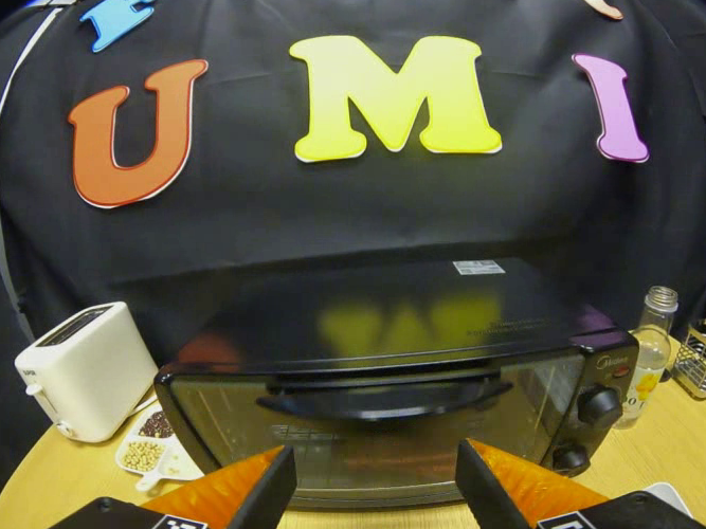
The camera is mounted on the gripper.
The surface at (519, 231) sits 526 mm from the camera.
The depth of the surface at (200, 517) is 68 mm.
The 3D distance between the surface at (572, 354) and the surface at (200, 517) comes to 206 mm.
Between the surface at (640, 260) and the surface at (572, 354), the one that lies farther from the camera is the surface at (640, 260).
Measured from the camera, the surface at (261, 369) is 179 mm away.
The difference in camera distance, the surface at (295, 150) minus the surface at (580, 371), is 339 mm.
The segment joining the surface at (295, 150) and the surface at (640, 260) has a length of 720 mm.
